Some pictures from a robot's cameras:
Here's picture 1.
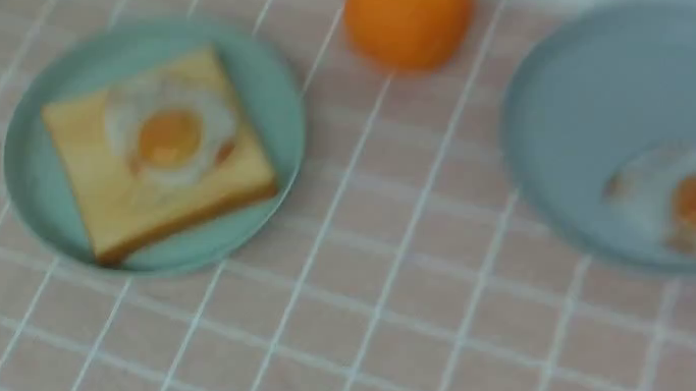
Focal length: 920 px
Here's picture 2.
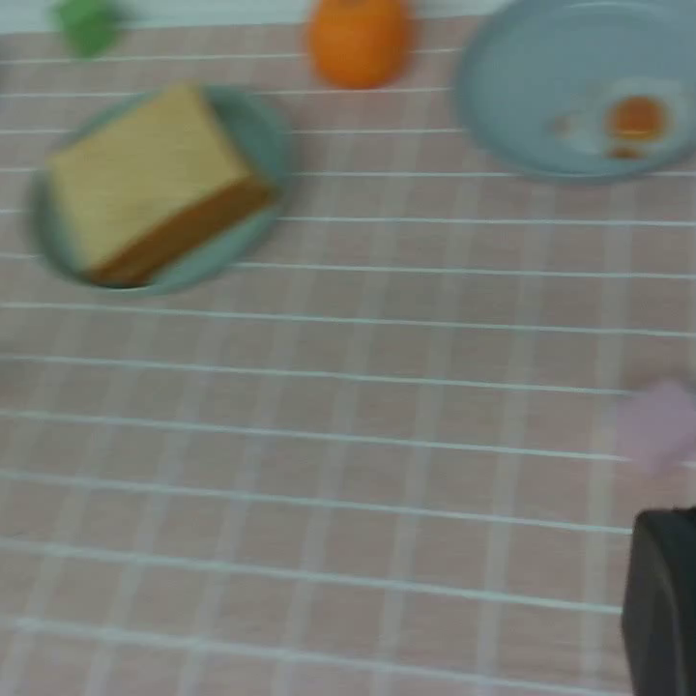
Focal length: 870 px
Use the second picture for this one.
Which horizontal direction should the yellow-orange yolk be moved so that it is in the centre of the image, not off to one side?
left
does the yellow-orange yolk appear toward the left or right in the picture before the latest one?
left
